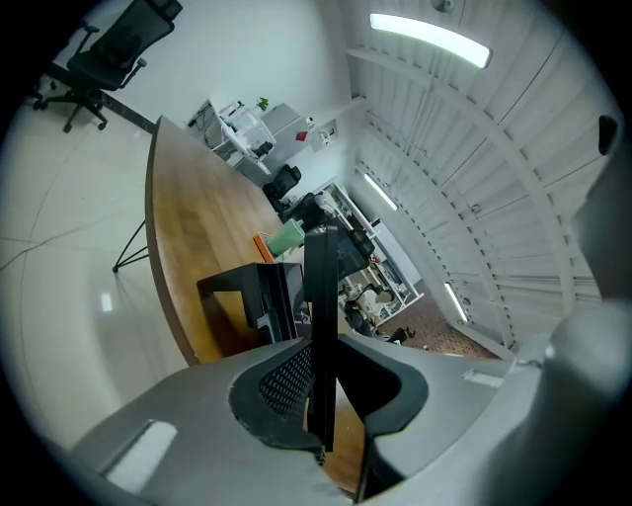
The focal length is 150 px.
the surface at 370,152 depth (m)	2.82
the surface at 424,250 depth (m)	3.12
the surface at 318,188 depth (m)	3.51
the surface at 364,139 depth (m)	2.66
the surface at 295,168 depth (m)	2.25
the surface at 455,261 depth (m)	2.32
